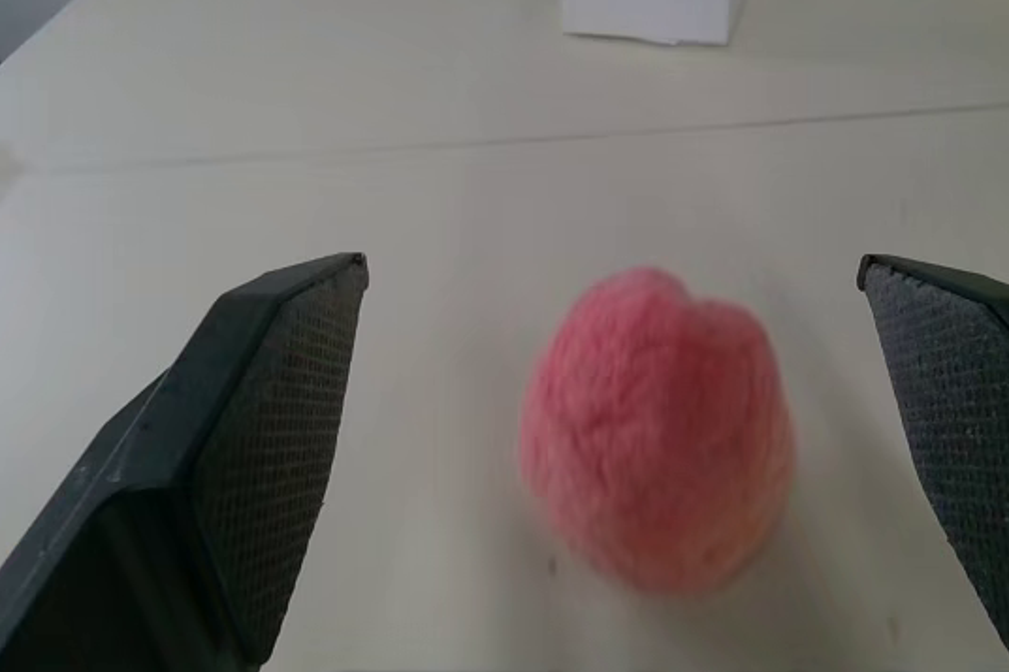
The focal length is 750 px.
Along the camera's viewing axis, the pink-red peach is 13 centimetres out.
In reality, the pink-red peach is 6 centimetres wide.
